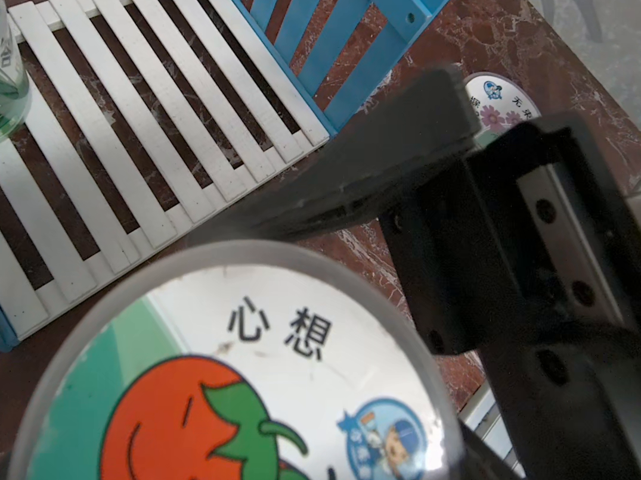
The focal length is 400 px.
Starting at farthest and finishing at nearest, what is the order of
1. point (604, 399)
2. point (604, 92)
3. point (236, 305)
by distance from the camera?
point (604, 92) → point (604, 399) → point (236, 305)

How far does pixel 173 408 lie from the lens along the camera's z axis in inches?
2.61

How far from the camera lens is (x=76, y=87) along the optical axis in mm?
264

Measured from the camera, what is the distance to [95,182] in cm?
25.4

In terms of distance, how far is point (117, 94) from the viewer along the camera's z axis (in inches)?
10.89

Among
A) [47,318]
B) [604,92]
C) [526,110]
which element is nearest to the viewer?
[47,318]

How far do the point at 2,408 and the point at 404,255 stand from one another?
0.802ft

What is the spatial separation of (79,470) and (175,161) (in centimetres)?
25.1

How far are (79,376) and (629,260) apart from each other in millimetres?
118

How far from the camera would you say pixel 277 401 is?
0.236ft

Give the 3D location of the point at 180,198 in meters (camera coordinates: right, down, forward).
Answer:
(-0.103, -0.028, 0.277)

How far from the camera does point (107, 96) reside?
0.292 m

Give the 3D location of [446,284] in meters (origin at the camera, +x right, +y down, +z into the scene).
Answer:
(0.039, 0.013, 0.144)

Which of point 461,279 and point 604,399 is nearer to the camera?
point 604,399

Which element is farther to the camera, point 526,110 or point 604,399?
point 526,110

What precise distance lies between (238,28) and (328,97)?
104mm

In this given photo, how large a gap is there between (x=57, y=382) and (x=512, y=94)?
375mm

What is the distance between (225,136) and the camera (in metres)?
0.321

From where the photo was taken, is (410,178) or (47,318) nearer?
(410,178)

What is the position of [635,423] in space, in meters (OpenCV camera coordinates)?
(0.061, 0.034, 0.096)

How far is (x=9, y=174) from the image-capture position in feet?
0.755

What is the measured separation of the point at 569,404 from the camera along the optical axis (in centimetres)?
10.6

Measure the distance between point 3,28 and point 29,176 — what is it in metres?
0.088
